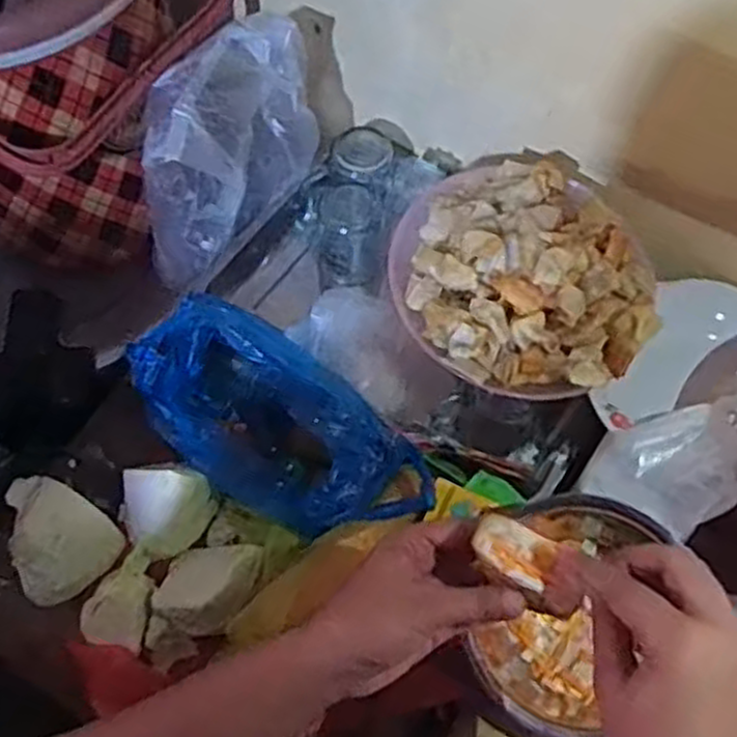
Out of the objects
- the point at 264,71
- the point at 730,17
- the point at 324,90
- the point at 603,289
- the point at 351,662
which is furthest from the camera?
the point at 324,90

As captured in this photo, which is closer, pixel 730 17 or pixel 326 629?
pixel 326 629

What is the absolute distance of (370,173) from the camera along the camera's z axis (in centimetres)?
81.4

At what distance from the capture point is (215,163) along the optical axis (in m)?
0.739

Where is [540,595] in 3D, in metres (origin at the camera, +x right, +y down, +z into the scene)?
(0.088, 0.117, 0.419)

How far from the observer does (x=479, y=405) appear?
0.724m

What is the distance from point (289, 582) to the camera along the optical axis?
2.124 feet

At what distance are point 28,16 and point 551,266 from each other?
0.461 m

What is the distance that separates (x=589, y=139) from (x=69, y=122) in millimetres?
454

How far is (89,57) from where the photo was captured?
684mm

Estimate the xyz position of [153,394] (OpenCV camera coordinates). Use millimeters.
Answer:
(-185, 22, 693)

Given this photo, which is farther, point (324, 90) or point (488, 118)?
point (324, 90)

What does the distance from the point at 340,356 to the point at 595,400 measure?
221 millimetres

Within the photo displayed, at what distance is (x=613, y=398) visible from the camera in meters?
0.680

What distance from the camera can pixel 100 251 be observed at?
0.888 meters

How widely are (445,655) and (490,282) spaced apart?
308mm

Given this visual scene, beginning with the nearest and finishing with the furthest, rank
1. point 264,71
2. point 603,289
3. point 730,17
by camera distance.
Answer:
point 730,17 → point 603,289 → point 264,71

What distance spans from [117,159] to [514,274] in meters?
0.402

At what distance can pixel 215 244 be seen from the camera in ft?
2.584

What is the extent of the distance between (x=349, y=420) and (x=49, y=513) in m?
0.257

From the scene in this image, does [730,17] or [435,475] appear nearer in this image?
[730,17]

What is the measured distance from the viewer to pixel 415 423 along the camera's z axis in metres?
0.779

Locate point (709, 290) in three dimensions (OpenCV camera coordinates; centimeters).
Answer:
(30.0, -6.8, 73.5)
